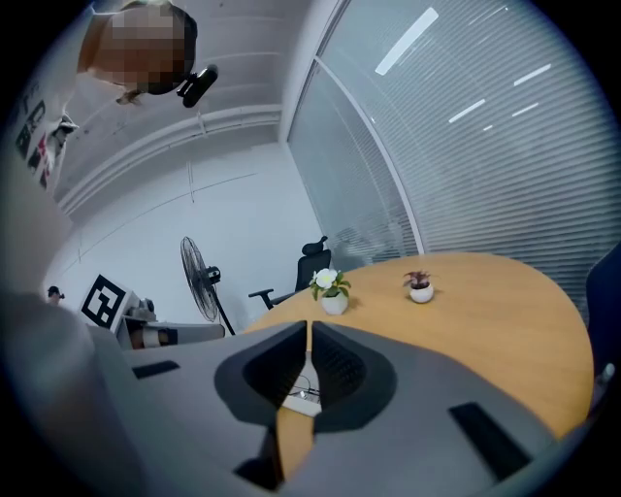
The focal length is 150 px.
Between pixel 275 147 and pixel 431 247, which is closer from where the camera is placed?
pixel 431 247

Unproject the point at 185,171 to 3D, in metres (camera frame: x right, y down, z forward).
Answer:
(-1.739, -1.067, 1.480)

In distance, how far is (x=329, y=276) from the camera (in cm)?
43.1

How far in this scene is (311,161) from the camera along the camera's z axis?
1.373m

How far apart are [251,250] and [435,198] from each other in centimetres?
170.6

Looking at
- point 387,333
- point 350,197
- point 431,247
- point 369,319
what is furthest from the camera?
point 350,197

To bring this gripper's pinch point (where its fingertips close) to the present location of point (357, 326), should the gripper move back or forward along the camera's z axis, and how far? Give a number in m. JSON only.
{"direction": "forward", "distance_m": 0.242}

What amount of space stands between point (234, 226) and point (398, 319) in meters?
1.791

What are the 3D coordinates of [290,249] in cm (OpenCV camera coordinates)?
(-27.3, 0.7, 175.0)

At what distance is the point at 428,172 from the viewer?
20.70 inches

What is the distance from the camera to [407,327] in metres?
0.269

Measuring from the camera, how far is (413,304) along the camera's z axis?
0.336m

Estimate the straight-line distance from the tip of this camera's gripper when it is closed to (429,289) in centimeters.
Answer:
36.1

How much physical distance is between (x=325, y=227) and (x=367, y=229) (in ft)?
2.092

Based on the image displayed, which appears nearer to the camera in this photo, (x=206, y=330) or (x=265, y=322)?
(x=206, y=330)

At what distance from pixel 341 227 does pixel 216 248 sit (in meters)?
1.415

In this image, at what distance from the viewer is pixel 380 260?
1030 mm

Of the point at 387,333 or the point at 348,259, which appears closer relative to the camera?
the point at 387,333

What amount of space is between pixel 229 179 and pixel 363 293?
201.5 cm

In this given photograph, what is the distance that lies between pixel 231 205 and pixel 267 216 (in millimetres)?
478

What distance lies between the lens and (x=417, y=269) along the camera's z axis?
0.531 metres

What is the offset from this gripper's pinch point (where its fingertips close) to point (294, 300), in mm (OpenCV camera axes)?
(-92, 217, 640)

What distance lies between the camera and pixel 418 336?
0.230 metres

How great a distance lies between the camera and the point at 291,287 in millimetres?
1710

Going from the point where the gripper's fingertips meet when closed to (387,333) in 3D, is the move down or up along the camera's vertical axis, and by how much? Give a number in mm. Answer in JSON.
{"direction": "down", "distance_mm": 134}

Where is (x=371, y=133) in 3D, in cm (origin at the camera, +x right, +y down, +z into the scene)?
(33.9, -68.0, 69.2)

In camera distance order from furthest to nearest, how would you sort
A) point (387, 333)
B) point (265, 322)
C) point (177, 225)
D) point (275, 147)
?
point (275, 147), point (177, 225), point (265, 322), point (387, 333)
